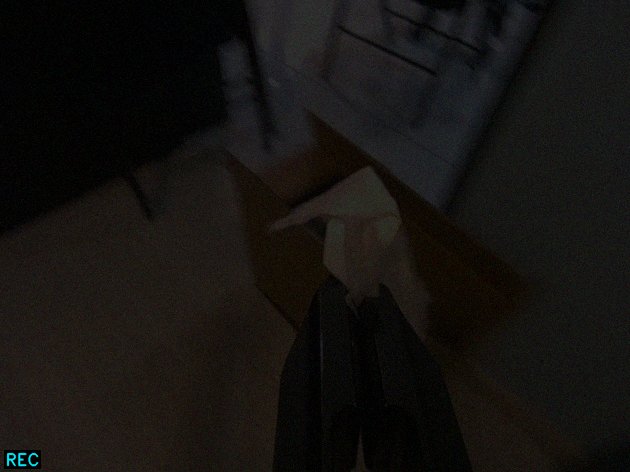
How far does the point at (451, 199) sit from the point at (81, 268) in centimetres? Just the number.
80.8

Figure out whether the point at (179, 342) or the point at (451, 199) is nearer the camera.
point at (451, 199)

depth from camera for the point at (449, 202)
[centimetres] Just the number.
56.8

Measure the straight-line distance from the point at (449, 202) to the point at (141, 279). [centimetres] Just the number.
68.2

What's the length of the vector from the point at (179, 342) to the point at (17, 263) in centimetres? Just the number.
42.9

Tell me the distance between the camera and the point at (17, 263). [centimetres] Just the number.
90.3

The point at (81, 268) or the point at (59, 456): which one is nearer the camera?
point at (59, 456)

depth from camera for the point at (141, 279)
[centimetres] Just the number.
89.6

